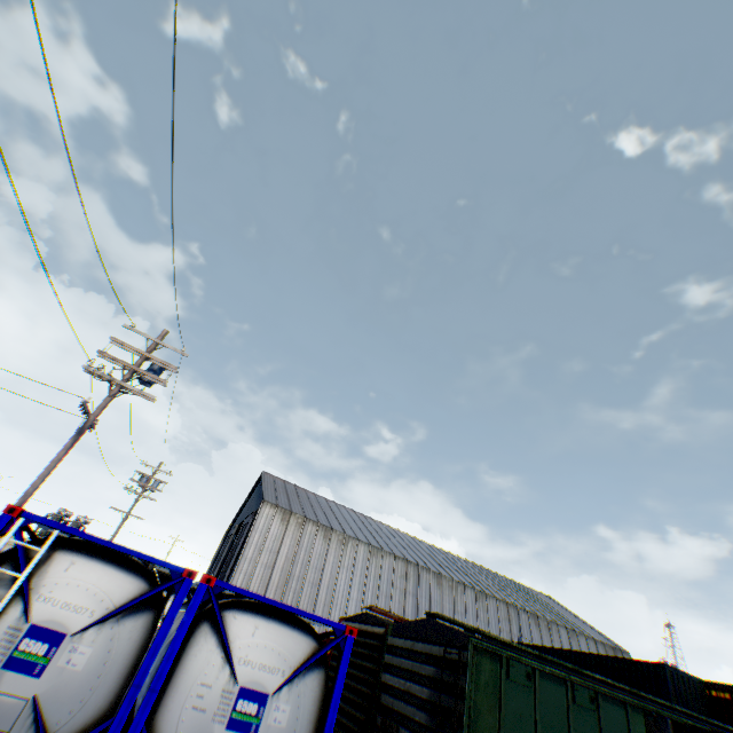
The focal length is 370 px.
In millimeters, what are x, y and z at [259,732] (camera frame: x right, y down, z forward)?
(-1614, 5515, 5523)

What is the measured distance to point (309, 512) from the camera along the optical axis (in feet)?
122

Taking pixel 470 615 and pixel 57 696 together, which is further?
pixel 470 615

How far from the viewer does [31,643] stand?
4.95 metres

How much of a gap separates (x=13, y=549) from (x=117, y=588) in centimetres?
160

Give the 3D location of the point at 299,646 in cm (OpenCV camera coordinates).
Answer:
(-116, 486, 637)

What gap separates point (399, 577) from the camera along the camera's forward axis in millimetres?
35656

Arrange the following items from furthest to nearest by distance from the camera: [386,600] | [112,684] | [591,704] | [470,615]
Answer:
[470,615] > [386,600] > [591,704] > [112,684]

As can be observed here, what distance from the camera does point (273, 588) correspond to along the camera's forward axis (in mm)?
29750

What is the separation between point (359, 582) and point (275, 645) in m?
31.1

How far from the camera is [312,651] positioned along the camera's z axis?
21.1 ft

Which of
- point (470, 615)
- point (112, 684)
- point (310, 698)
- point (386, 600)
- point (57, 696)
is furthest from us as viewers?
point (470, 615)

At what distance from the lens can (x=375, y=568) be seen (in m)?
35.0

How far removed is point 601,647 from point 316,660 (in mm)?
53379

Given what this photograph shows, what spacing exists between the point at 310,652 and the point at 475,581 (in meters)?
43.3

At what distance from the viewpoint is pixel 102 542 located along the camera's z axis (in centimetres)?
575

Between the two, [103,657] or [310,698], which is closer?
[103,657]

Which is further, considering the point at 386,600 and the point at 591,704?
the point at 386,600

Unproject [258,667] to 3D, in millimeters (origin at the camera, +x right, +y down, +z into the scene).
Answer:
(-1741, 4835, 5895)

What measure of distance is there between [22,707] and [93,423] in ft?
26.7

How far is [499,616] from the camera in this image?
38438mm

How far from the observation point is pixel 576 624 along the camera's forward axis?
45.1m

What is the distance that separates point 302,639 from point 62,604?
3733mm
